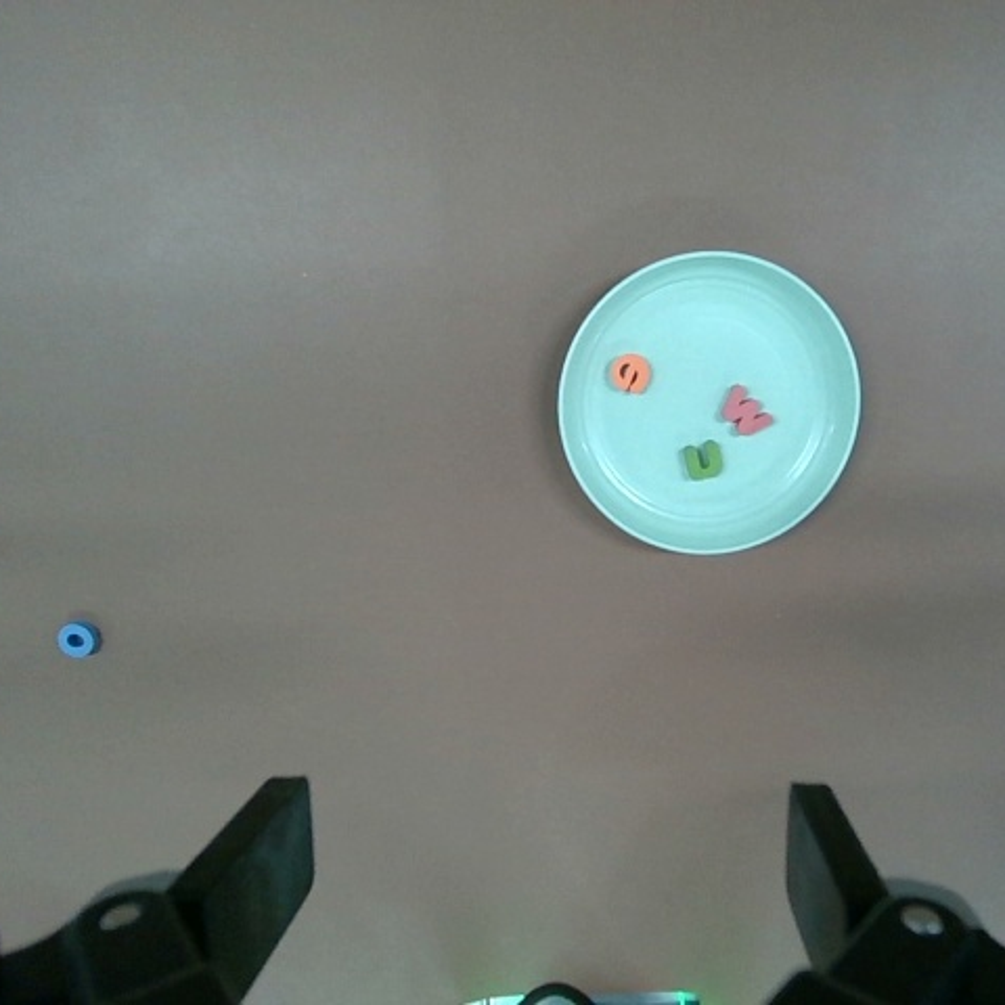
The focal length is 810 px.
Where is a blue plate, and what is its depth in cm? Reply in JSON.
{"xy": [719, 323], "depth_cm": 53.5}
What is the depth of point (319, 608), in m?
0.58
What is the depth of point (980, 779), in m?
0.62
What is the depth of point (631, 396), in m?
0.55
